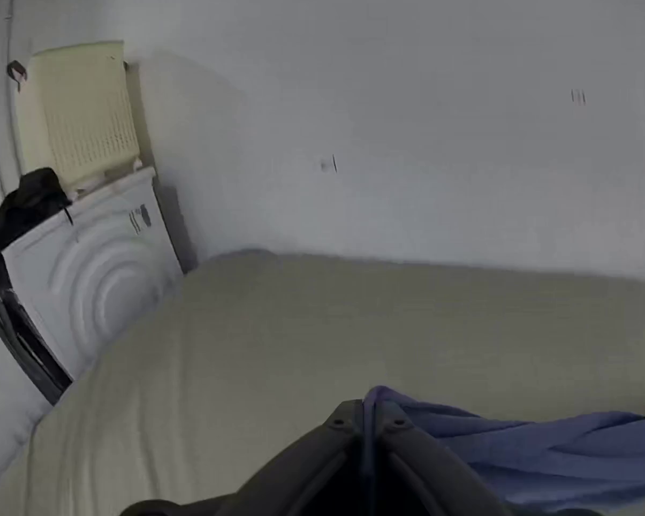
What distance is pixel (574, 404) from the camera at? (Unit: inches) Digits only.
12.1
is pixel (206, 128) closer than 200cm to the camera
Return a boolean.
True
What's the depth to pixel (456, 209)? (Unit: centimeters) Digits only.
72.3
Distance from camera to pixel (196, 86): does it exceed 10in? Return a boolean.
True
